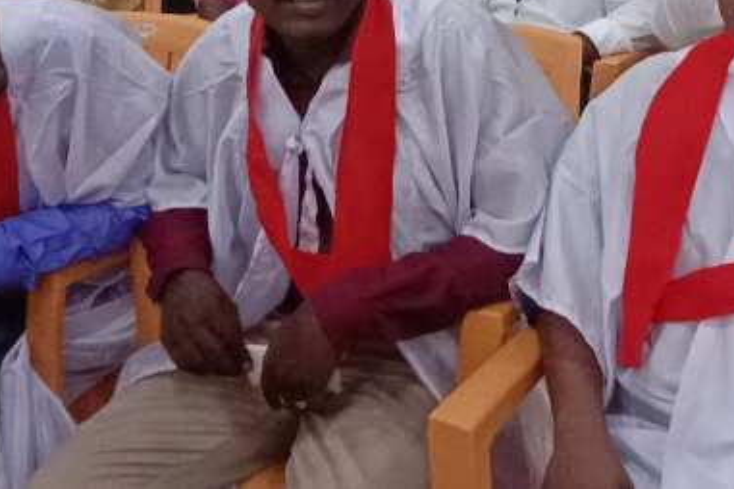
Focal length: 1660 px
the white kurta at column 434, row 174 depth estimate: 6 ft
